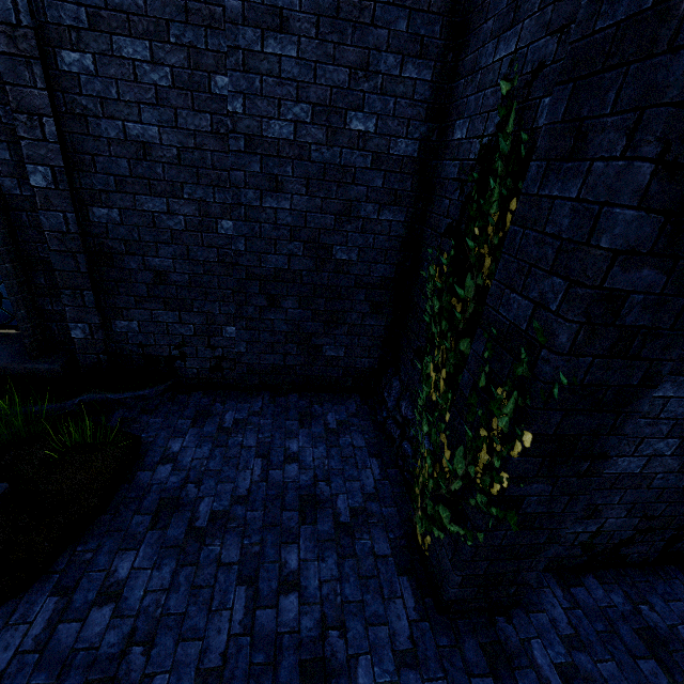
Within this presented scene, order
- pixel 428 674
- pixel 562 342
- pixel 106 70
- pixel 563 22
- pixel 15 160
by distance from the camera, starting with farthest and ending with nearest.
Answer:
pixel 15 160 > pixel 106 70 > pixel 428 674 > pixel 563 22 > pixel 562 342

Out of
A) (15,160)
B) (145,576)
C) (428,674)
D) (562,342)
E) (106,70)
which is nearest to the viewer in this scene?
(562,342)

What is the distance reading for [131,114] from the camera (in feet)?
12.4

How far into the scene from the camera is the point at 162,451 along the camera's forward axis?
430cm

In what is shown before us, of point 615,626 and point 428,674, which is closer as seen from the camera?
point 428,674

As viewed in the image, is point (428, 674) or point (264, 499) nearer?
point (428, 674)

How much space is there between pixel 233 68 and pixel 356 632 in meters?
5.59

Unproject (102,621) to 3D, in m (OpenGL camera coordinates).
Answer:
(-1.91, -2.22, -2.72)

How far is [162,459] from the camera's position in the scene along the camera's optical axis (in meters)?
4.20

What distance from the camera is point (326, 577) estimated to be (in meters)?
3.20

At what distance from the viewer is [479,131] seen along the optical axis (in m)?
3.27

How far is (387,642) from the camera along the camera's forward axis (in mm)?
2805

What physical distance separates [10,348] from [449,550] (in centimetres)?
609

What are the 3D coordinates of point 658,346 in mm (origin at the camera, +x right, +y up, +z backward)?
(1754, -27, -1894)

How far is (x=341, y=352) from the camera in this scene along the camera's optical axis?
547 centimetres

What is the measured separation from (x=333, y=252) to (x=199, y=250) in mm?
1785

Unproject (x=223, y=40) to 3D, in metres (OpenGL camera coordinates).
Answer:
(-1.24, 3.16, -3.58)

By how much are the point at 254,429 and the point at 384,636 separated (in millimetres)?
2824

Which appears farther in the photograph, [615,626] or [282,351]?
[282,351]

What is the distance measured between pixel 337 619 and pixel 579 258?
10.7ft

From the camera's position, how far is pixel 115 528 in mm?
3381

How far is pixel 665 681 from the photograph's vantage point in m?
2.79

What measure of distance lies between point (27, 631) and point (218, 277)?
3.80m
